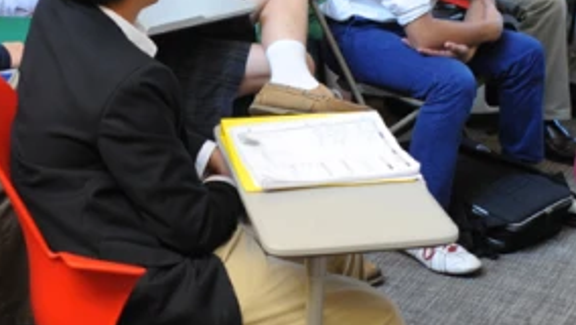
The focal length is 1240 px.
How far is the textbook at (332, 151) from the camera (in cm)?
214.6
